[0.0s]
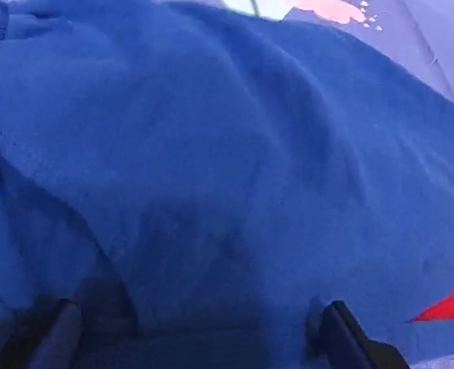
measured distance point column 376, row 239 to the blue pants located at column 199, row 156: 8.5 cm.
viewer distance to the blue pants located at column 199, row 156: 13.6 cm.
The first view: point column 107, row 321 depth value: 11.1 cm.
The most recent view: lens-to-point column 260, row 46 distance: 16.9 cm.
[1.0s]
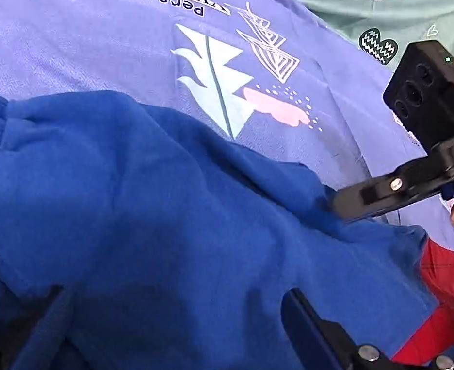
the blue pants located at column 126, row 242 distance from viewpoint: 11.0 cm.
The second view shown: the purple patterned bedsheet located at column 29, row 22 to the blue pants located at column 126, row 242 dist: 22.9 cm.
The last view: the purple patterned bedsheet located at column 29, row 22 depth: 19.4 cm.
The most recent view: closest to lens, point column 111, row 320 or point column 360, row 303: Point column 111, row 320.
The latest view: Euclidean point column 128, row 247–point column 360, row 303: 14.3 cm.
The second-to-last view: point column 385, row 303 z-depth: 15.1 cm.
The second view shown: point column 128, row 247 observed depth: 10.9 cm.
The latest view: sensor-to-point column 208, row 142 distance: 15.6 cm.
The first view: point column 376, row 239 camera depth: 15.9 cm.
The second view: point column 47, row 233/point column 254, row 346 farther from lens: Point column 254, row 346.
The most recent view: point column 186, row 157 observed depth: 14.0 cm.
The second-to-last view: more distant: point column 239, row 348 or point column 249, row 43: Point column 249, row 43.
